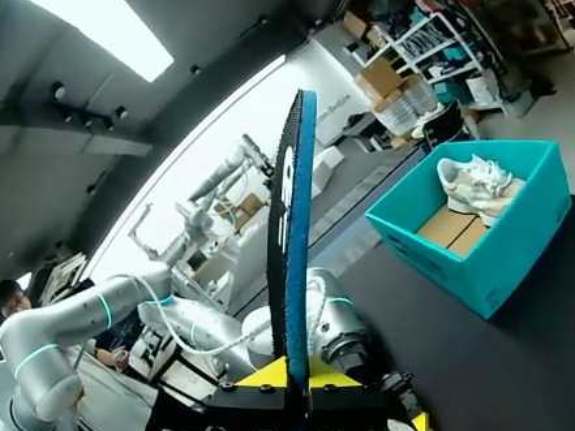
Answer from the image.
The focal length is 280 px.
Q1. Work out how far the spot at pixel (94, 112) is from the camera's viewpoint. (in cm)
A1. About 277.4cm

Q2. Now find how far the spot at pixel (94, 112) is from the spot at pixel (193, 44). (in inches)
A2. About 68.6in

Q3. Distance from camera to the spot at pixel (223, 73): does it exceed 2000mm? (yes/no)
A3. Yes

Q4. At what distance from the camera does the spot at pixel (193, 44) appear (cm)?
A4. About 342.2cm

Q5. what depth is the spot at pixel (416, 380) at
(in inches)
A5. About 13.2in

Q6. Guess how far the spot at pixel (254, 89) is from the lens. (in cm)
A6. About 443.1cm

